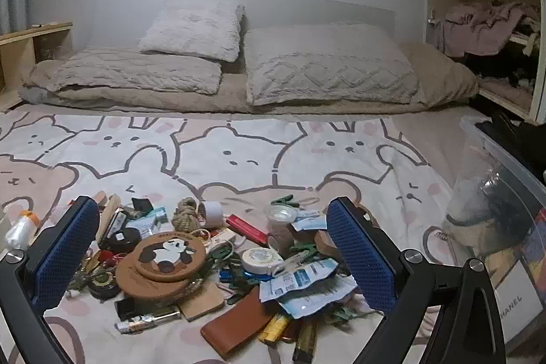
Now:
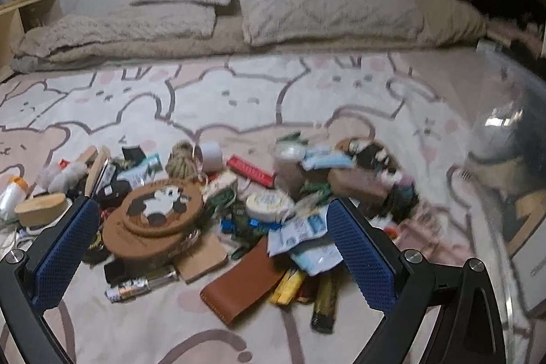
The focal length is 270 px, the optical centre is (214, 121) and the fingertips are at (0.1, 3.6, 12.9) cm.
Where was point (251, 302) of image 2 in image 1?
[243, 339]
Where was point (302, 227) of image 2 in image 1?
[289, 280]
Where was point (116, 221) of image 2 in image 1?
[128, 265]
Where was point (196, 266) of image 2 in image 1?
[197, 307]
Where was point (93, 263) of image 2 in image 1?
[104, 299]
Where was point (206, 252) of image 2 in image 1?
[206, 296]
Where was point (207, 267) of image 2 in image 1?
[206, 308]
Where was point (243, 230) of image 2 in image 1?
[239, 280]
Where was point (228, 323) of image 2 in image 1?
[223, 354]
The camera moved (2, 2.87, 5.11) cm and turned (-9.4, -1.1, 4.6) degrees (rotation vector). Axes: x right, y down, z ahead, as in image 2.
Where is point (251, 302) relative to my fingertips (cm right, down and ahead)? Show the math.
Same point in image 1: (243, 339)
Lens distortion: too large to triangulate
Depth by eye ~ 19.9 cm
Right of the camera ~ 3.3 cm
Down from the camera ~ 16.2 cm
From the fingertips = (right, down, depth) - fingertips = (3.3, 16.2, 19.9) - (0.1, 3.6, 12.9) = (3.2, 12.6, 7.0) cm
Between the fingers? no
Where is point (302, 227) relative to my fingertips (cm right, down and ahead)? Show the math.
Same point in image 1: (289, 280)
Lens distortion: too large to triangulate
Depth by eye ~ 24.8 cm
Right of the camera ~ 8.9 cm
Down from the camera ~ 10.7 cm
From the fingertips = (right, down, depth) - fingertips = (8.9, 10.7, 24.8) - (0.1, 3.6, 12.9) = (8.8, 7.1, 11.9) cm
Between the fingers? no
